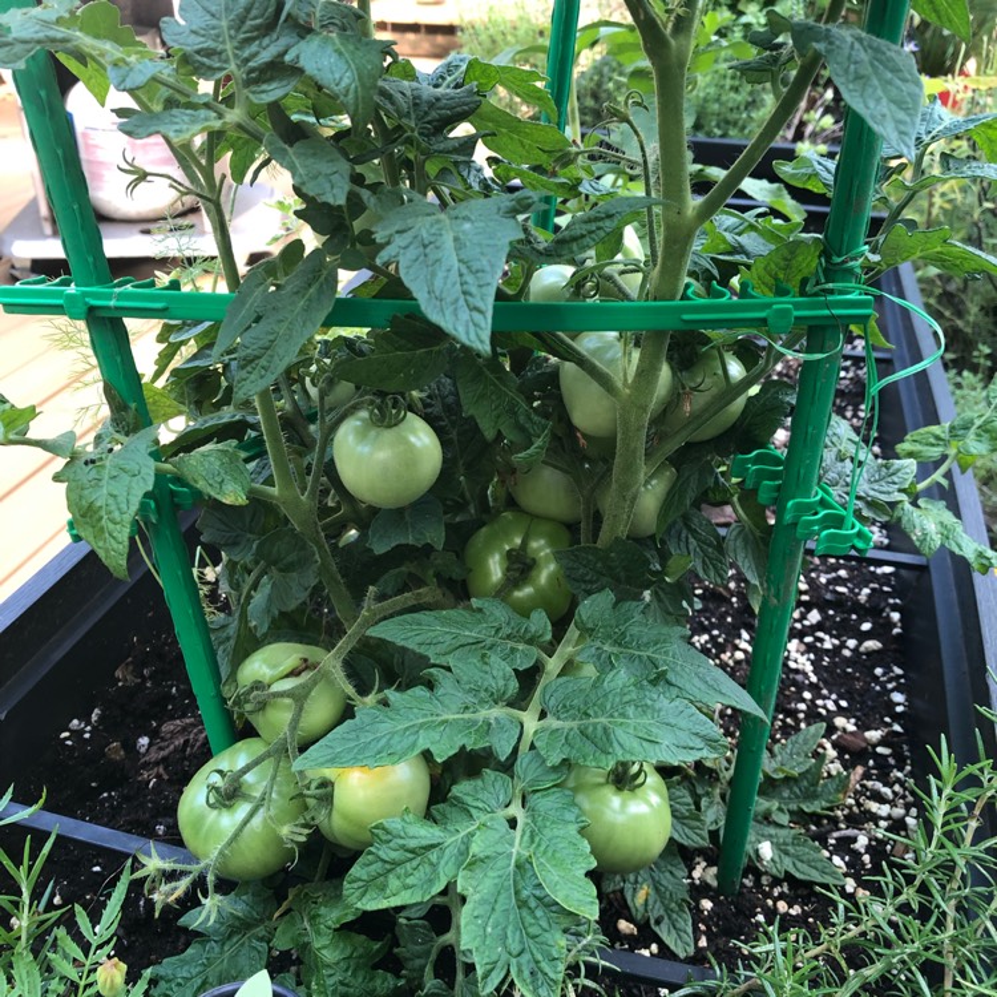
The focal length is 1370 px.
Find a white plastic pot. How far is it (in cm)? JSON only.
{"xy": [116, 156], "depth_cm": 161.8}
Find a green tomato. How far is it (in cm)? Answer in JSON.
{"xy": [229, 816], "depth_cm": 74.7}
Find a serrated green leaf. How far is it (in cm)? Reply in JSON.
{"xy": [418, 729], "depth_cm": 64.4}
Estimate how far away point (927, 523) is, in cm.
80.9
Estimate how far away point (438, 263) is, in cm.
57.8
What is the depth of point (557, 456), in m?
0.80
